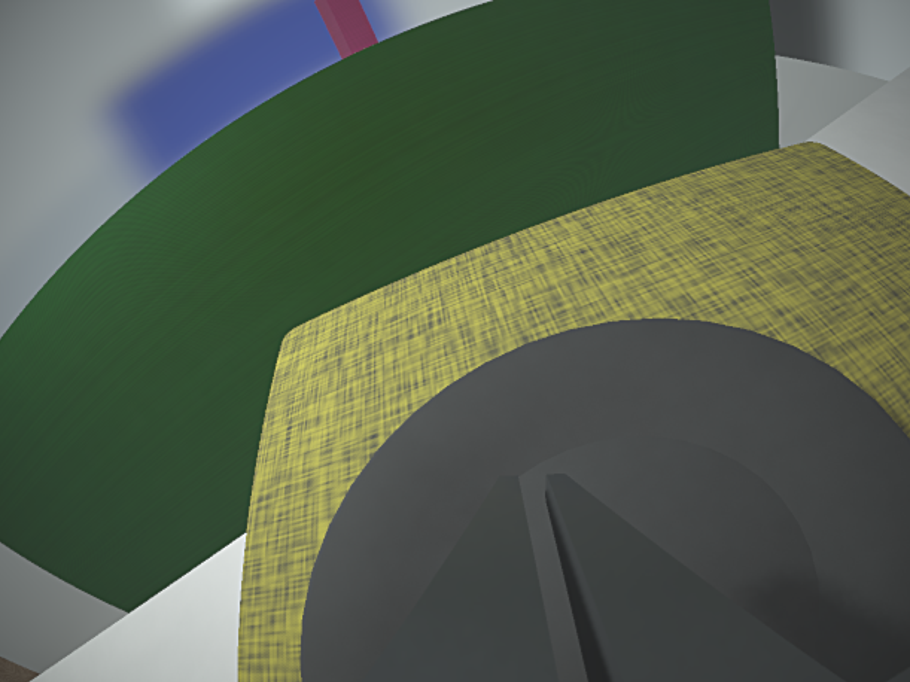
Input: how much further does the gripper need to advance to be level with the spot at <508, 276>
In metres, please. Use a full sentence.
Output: The fingertips would come level with the spot at <508, 276> after a forward move of 0.204 m.
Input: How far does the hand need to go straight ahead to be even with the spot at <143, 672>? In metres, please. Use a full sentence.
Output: The spot at <143, 672> lies ahead of the gripper tips, along the gripper axis, by 0.025 m.
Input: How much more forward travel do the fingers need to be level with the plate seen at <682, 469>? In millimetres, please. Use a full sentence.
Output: To be level with the plate seen at <682, 469>, the gripper must still advance 47 mm.
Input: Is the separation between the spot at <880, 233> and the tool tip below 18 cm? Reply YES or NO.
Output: NO.
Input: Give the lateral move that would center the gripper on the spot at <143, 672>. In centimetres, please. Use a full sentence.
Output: Relative to the jaws, the side-to-side position of the spot at <143, 672> is 23.9 cm left.
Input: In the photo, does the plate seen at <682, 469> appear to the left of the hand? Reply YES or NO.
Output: NO.
